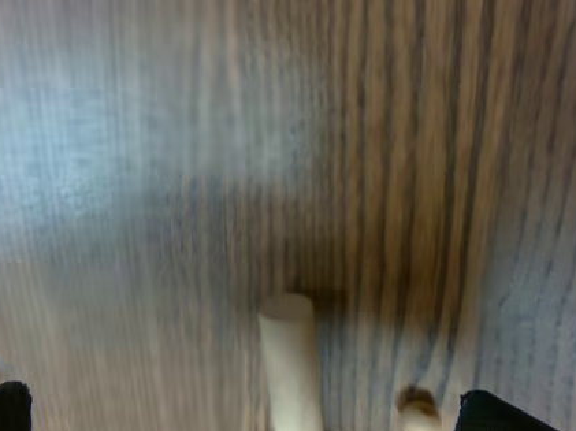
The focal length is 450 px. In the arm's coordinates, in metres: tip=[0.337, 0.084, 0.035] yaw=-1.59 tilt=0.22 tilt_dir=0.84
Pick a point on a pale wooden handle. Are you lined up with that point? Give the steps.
Pale wooden handle: at (289, 337)
Spot straight below the gripper: (261, 341)
Offset right in the image ≈ 0.008 m
Offset up in the image ≈ 0.002 m
Image right, in the arm's axes = (cos(yaw), sin(yaw)) = (cos(-1.59), sin(-1.59)) = (-0.019, -1.000)
Image up, in the arm's axes = (-sin(yaw), cos(yaw)) = (1.000, -0.019)
Move = offset right * image right + offset up * image up = 0.008 * (-0.019, -1.000) + 0.002 * (1.000, -0.019) = (0.002, -0.008) m
Target = tip + move = (0.337, 0.084) + (0.002, -0.008) = (0.339, 0.076) m
Distance to move = sqrt(0.002^2 + (-0.008)^2) = 0.008 m
Lined up (within 0.02 m)? 0.008 < 0.02, so yes
